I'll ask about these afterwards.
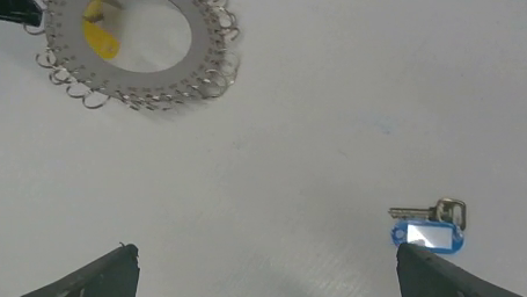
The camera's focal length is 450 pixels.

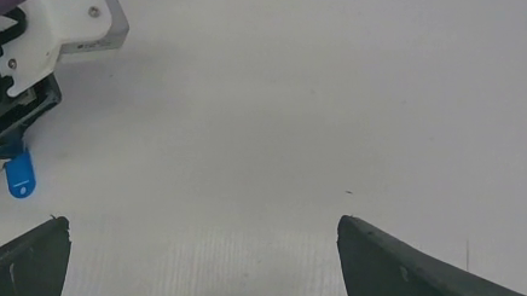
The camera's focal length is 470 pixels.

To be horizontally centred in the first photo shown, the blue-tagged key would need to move left.
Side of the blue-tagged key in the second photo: left.
